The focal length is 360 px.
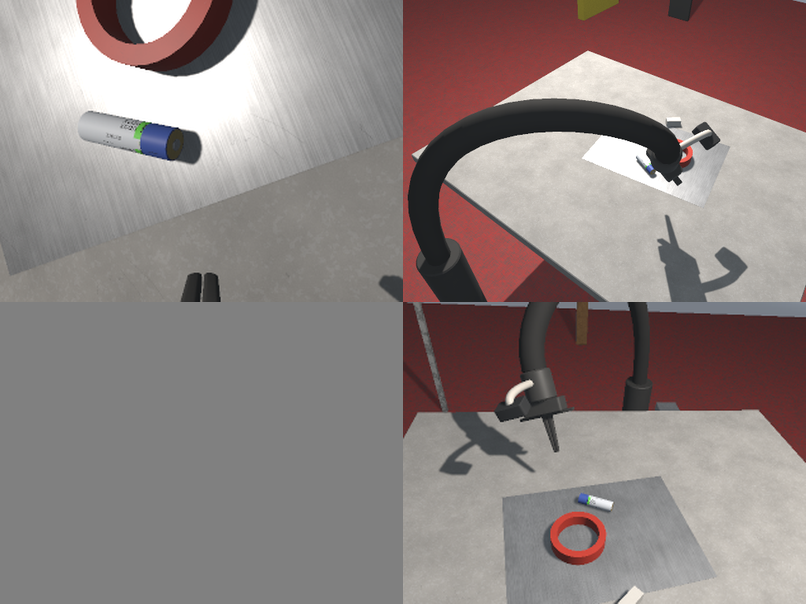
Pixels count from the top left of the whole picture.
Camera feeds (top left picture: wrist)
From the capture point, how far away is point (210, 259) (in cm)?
22.4

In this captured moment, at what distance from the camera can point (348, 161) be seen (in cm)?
18.4

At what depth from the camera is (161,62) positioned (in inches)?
8.15

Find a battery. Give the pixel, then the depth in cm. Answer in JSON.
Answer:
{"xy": [131, 135], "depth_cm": 22.0}

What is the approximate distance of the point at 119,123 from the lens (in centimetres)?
22.7

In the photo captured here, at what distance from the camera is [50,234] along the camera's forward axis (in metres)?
0.286

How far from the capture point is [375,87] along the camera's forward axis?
0.176m

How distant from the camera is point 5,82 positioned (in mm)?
300

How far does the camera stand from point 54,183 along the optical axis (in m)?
0.281
